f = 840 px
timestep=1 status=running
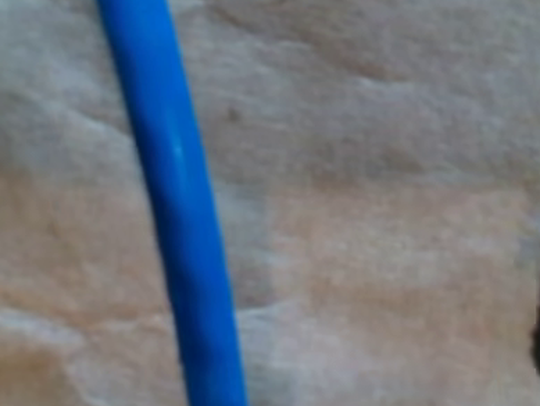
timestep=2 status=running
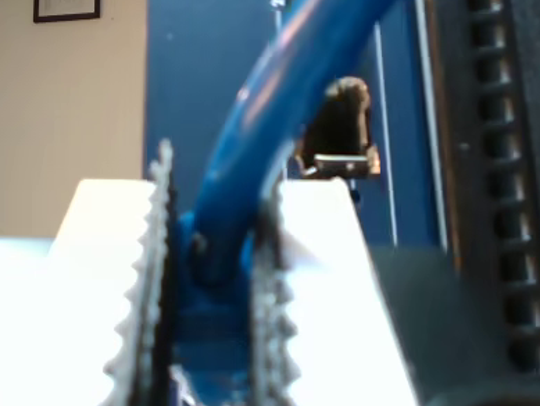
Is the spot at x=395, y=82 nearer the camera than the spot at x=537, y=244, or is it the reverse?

the spot at x=537, y=244

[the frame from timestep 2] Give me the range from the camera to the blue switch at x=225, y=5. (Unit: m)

0.161 m

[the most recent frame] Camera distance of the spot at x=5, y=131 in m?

4.315 m

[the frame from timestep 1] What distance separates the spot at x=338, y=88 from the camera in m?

0.095 m

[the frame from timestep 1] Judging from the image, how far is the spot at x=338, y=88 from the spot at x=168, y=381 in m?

0.042 m

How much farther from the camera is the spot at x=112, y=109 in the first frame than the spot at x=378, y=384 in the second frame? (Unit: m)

0.026 m

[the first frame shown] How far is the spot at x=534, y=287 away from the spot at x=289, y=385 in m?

0.032 m

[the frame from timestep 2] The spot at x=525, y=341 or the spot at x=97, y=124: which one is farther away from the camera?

the spot at x=97, y=124

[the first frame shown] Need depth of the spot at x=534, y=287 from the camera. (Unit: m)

0.101 m

